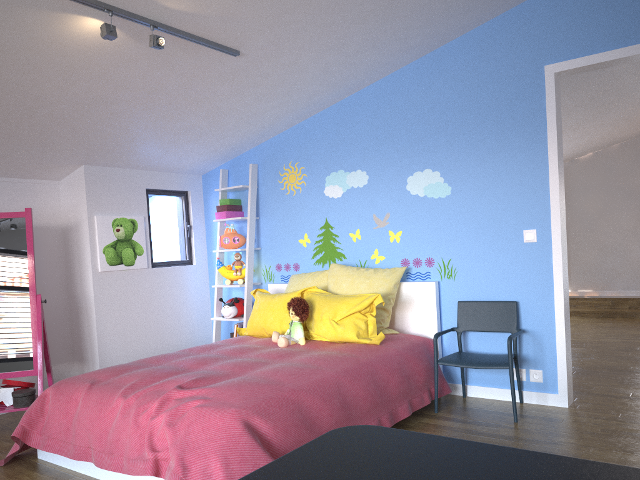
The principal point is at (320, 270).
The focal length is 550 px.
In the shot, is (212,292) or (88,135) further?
(212,292)

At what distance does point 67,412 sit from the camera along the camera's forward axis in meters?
2.89

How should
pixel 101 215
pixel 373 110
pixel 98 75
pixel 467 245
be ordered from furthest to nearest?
pixel 101 215 > pixel 373 110 > pixel 467 245 > pixel 98 75

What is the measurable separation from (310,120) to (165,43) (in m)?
1.71

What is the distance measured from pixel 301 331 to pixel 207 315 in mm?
1920

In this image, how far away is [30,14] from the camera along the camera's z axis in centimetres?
245

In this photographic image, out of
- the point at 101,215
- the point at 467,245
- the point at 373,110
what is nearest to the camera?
the point at 467,245

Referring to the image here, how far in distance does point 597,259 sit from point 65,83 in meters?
8.66

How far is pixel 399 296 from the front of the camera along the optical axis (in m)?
4.02

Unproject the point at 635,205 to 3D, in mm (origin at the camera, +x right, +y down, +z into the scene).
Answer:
(5051, -1042, 8849)

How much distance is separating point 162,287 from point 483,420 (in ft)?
9.59

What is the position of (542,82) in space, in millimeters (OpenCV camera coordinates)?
(1377, -1167, 3431)

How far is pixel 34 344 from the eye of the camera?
3734 millimetres

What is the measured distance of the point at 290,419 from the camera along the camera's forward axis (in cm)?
248

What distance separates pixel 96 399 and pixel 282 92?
7.75 ft

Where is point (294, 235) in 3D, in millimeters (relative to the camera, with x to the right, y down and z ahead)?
(-219, -291, 4666)

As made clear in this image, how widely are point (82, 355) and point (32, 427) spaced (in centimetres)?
160

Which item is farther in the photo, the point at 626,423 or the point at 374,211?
the point at 374,211

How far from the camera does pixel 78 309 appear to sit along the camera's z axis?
4.48 m

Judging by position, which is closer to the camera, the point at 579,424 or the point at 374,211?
the point at 579,424

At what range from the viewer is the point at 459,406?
3625 millimetres

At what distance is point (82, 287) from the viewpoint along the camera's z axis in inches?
174

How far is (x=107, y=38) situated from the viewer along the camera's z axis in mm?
2562
